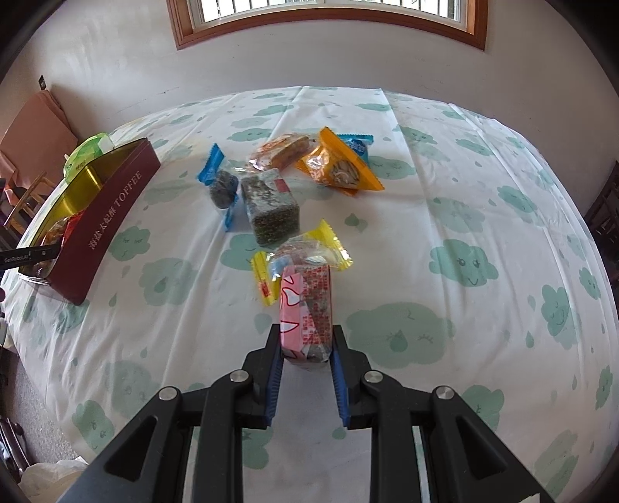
1. From where the camera stands, is point (x=328, y=317) or the tin @ (x=112, y=216) closer?
point (x=328, y=317)
2. From where the camera stands, is the dark green block @ (x=270, y=205) or the pink snack pack @ (x=307, y=306) closer?
pink snack pack
3. From where the camera stands, is the orange packet @ (x=341, y=166) or point (x=330, y=325) closer?
point (x=330, y=325)
